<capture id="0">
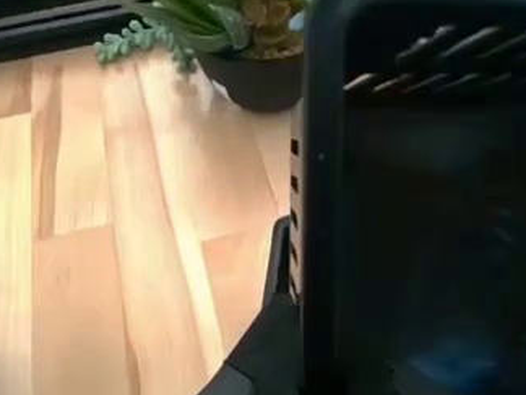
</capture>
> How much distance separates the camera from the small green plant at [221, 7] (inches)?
10.9 inches
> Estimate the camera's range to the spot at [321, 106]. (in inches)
3.0 inches
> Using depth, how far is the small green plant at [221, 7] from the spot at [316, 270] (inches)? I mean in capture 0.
9.0 inches
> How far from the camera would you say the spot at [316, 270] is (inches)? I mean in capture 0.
3.0 inches
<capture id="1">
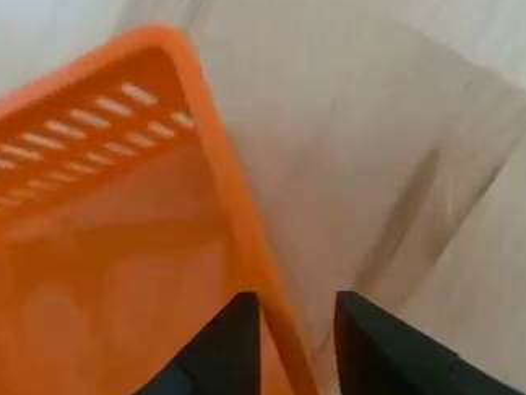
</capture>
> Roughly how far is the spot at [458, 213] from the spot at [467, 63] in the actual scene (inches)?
1.6 inches
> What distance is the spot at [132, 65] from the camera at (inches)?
4.3 inches
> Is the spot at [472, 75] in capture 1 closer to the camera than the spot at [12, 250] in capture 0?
Yep
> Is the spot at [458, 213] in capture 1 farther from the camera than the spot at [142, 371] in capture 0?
Nope
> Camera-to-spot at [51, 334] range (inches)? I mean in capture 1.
6.9 inches
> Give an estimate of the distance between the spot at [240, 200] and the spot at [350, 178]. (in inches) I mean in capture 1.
2.4 inches
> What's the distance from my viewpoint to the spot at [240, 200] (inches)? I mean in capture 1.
3.9 inches
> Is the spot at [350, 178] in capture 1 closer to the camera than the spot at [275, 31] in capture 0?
Yep
